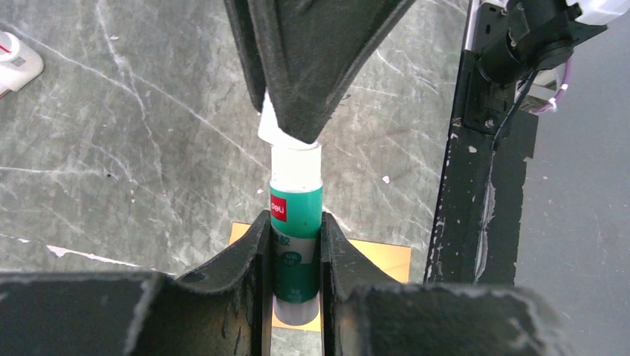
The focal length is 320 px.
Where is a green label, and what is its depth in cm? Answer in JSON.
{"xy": [296, 207], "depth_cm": 11.1}
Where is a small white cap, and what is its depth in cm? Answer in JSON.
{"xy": [296, 314], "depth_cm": 4.6}
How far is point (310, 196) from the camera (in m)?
0.111
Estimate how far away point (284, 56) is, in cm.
8.3
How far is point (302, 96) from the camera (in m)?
0.089
